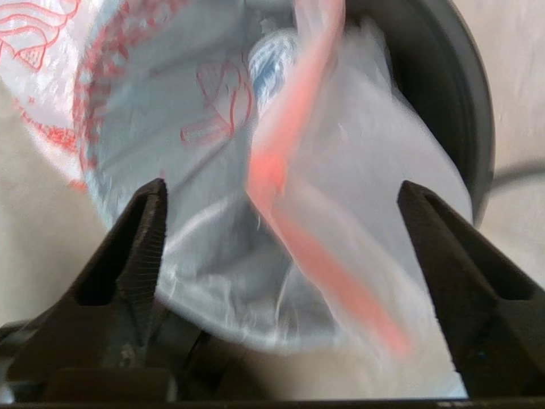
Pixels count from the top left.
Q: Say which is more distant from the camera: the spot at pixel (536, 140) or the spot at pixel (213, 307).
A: spot at pixel (536, 140)
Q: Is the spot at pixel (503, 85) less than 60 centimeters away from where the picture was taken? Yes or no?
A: yes
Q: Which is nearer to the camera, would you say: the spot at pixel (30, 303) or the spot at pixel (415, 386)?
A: spot at pixel (415, 386)
